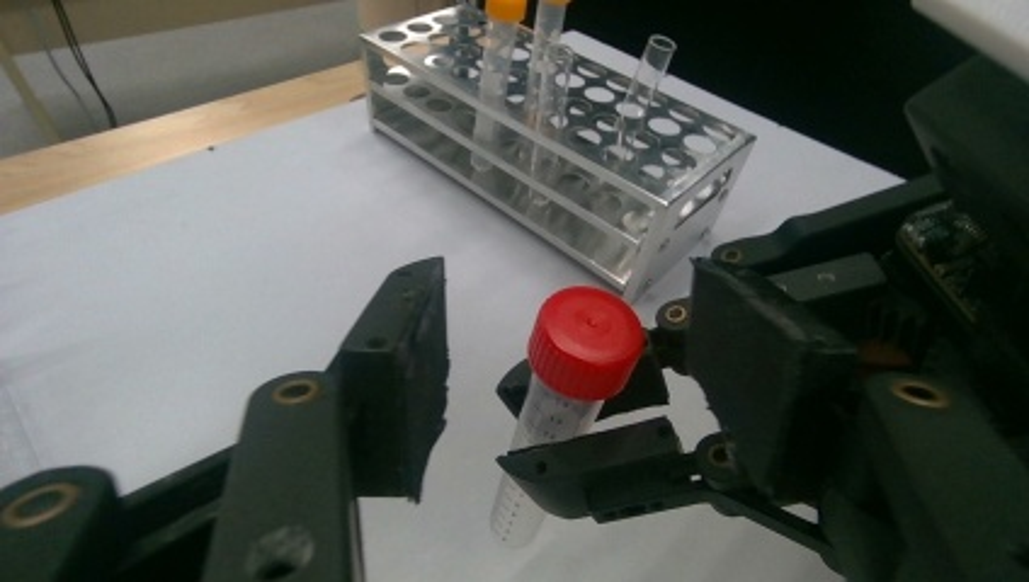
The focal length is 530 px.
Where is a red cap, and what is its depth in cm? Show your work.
Location: (588, 340)
Opposite edges: (536, 318), (631, 366)
Size in pixels = √((631 - 536)² + (366 - 318)²) = 106 px
Actual size ≈ 2.0 cm
Distance from the camera = focal length × actual size / size in pixels = 530 × 2.0 / 106 = 10.0 cm
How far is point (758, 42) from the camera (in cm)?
92.9
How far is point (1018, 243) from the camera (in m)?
0.097
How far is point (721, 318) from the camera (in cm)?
8.6
